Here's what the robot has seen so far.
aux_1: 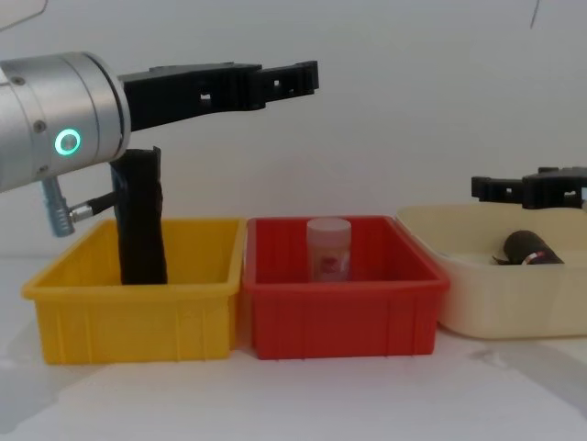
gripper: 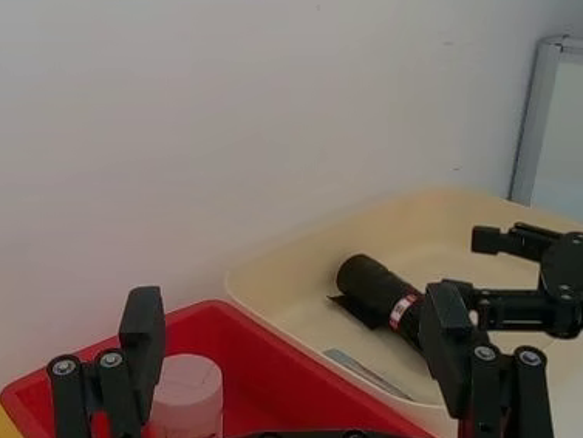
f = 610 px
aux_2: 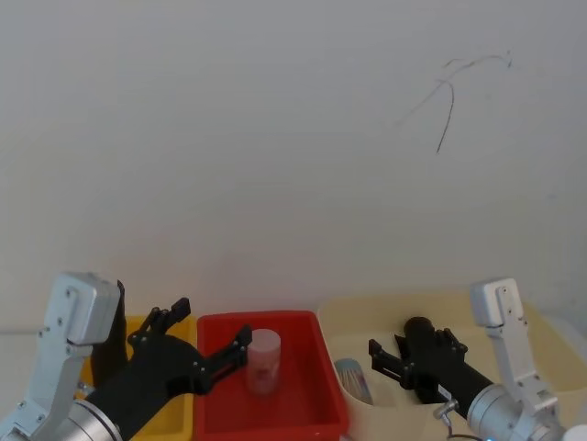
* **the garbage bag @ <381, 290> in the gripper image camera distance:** 62.6 cm
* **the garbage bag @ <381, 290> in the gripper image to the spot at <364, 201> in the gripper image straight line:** 13.5 cm
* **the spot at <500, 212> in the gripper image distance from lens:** 75.7 cm
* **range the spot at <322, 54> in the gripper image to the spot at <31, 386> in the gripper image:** 39.3 cm
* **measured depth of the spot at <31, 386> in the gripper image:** 43.0 cm
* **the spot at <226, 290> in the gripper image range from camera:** 56.1 cm
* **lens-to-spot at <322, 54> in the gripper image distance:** 60.1 cm
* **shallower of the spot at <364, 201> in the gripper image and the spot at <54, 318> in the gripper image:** The spot at <54, 318> in the gripper image
